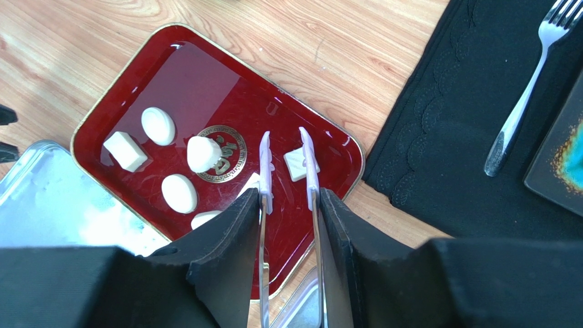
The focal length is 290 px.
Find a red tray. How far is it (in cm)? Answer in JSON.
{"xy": [183, 76], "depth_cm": 29.2}
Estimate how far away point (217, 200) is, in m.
0.271
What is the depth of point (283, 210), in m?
0.265
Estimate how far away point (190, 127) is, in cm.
28.4
